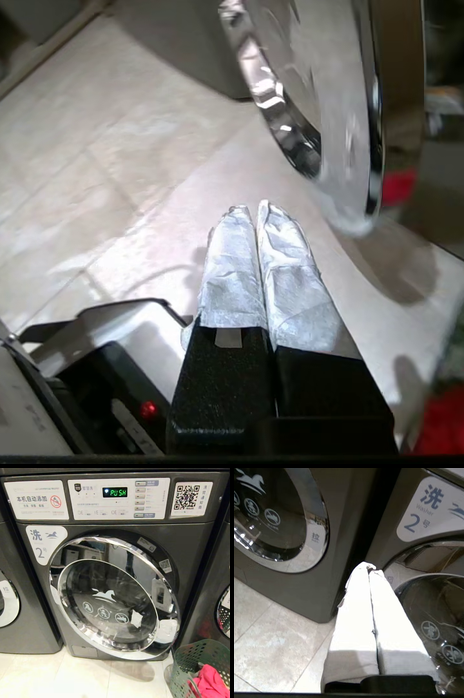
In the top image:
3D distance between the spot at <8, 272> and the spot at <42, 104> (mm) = 625
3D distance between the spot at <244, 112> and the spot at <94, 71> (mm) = 646
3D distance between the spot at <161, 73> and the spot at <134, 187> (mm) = 405
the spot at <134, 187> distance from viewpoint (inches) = 44
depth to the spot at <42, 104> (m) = 1.43
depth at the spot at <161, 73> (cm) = 128
